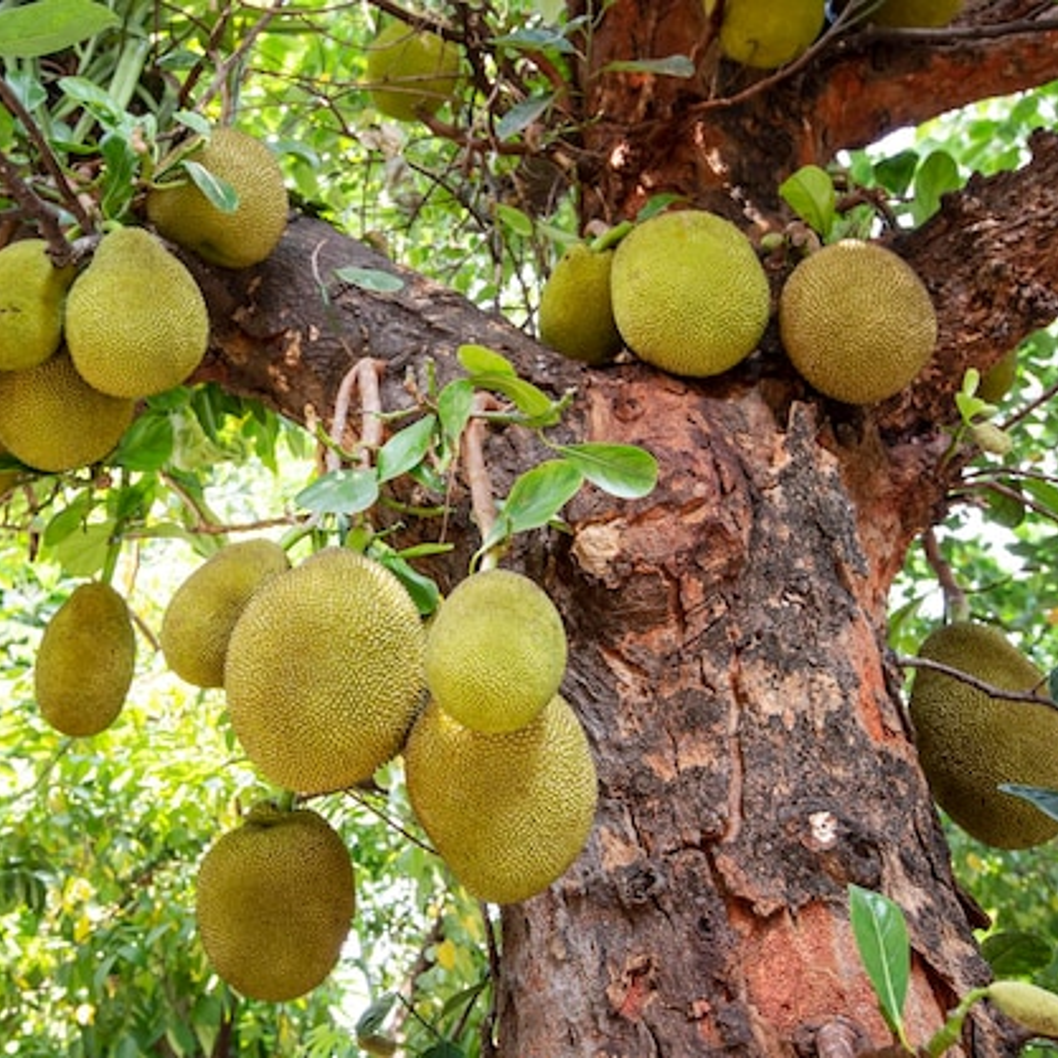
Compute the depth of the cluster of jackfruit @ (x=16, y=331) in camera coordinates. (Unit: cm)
The cluster of jackfruit @ (x=16, y=331) sits about 271.7 centimetres away.
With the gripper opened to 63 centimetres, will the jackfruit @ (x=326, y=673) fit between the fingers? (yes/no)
yes
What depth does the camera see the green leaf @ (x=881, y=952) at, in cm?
Estimated at 213.3 centimetres.
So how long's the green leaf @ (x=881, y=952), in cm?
I'd put the green leaf @ (x=881, y=952) at 18.1 centimetres.
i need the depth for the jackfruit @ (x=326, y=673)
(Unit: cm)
The jackfruit @ (x=326, y=673) sits about 224.0 centimetres away.
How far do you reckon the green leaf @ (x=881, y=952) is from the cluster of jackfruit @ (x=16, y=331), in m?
Approximately 1.478 metres.
